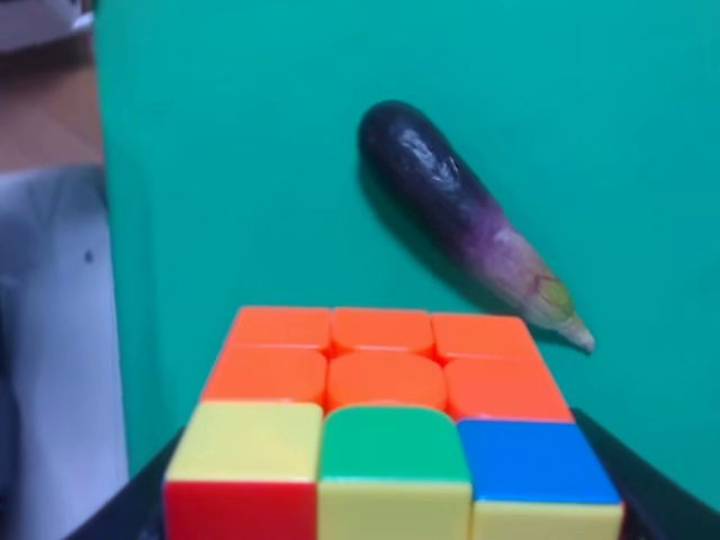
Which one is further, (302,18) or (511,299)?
(302,18)

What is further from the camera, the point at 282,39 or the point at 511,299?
the point at 282,39

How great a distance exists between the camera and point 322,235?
0.386 meters

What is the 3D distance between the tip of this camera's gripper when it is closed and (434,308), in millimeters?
256

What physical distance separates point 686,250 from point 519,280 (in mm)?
99

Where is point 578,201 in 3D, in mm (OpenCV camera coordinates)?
(122, -40, 376)

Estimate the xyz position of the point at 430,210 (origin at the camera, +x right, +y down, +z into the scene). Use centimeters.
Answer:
(3.8, -3.3, 35.3)

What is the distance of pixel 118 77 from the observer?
0.417 m

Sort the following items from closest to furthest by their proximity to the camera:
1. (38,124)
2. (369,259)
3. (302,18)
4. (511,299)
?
(511,299) → (369,259) → (302,18) → (38,124)

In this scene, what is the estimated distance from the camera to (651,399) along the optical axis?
1.155 feet

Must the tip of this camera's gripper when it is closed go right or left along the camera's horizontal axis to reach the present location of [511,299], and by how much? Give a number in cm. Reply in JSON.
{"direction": "right", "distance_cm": 7.4}

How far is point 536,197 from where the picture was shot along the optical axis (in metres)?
0.379

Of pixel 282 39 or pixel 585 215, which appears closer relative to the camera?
pixel 585 215

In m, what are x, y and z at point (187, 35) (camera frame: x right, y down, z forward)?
(-0.104, -0.146, 0.418)

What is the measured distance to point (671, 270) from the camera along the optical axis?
0.364 meters

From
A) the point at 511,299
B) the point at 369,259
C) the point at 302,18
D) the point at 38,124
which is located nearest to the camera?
the point at 511,299

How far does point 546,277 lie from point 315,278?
12.5 centimetres

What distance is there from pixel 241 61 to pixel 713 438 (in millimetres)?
366

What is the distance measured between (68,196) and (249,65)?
0.259m

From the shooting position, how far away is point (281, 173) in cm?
39.6

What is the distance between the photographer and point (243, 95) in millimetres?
407

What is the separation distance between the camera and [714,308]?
0.359m

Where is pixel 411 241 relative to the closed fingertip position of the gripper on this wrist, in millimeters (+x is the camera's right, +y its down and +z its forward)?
(25, -49, 261)

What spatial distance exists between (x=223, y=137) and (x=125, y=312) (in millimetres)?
116

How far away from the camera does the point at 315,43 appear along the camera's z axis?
410 millimetres

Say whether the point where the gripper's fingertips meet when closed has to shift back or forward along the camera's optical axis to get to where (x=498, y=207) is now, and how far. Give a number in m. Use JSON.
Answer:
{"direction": "forward", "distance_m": 0.232}

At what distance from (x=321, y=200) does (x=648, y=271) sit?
0.600ft
